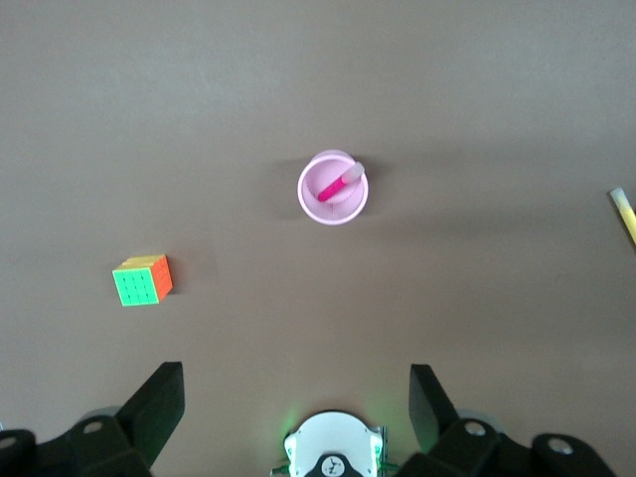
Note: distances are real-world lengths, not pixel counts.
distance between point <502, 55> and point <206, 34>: 40.7 centimeters.
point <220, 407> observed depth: 72.8 centimeters.
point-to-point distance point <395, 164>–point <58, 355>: 68.3 centimeters.
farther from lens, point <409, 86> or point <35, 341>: Point <35, 341>.
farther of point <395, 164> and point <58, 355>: Point <58, 355>.
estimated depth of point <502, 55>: 52.4 centimeters.
